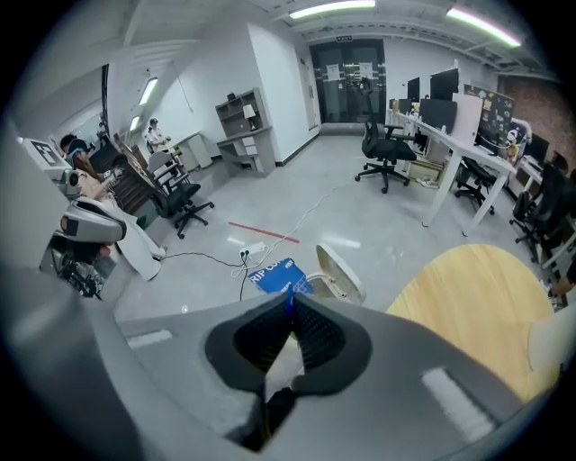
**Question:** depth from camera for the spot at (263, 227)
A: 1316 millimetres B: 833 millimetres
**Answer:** A

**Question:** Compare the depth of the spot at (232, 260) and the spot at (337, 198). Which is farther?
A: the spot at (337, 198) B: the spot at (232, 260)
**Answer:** A

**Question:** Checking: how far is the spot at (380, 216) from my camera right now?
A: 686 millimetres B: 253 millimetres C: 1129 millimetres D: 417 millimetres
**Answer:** C

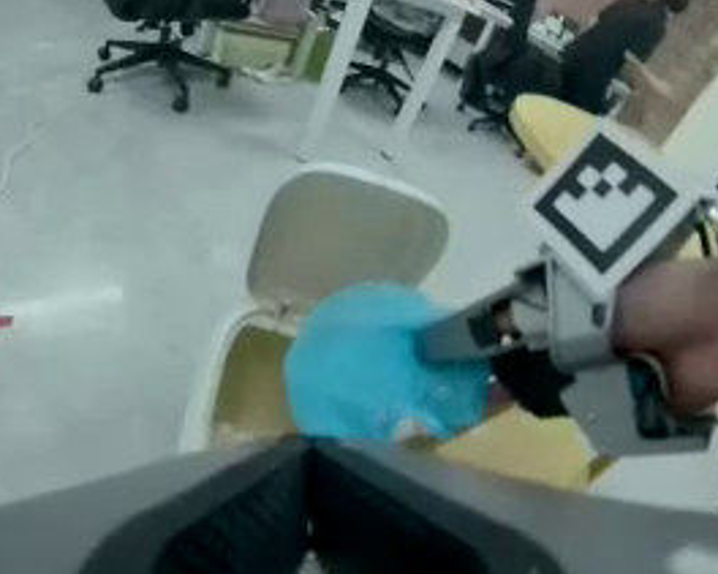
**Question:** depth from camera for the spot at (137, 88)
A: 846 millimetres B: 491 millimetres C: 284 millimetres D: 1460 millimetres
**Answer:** D

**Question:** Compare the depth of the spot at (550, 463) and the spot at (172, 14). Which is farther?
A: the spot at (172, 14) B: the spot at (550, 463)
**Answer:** A

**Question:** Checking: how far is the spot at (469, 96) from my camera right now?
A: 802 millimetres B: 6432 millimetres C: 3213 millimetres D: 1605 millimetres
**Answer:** C

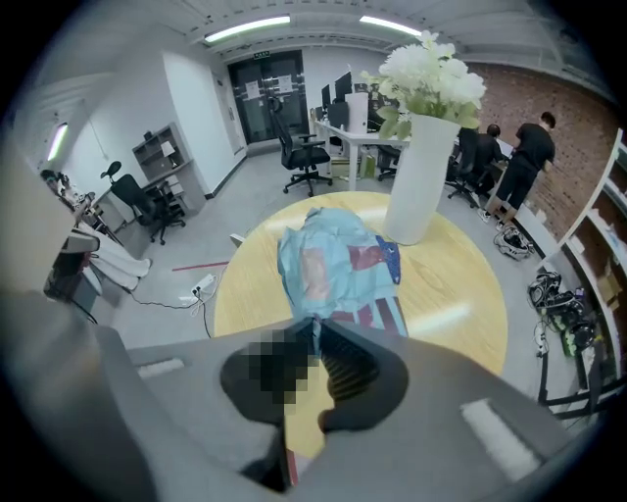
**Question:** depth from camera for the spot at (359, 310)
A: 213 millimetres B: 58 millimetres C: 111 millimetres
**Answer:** C

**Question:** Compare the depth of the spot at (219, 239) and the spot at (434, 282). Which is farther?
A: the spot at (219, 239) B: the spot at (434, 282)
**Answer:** A

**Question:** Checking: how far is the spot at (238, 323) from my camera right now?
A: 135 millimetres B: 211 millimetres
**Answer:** B

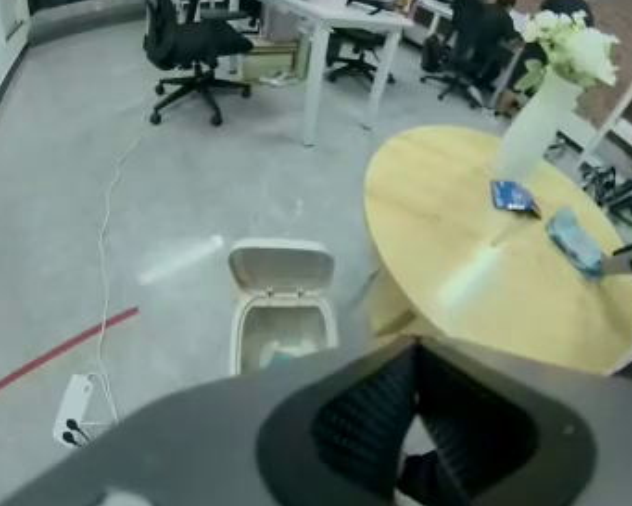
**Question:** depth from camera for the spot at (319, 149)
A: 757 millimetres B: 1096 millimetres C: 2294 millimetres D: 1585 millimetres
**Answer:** D

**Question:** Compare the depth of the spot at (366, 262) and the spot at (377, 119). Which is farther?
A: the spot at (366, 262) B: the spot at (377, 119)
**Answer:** B

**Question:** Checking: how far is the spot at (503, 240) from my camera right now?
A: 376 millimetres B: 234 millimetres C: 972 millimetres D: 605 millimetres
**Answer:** A

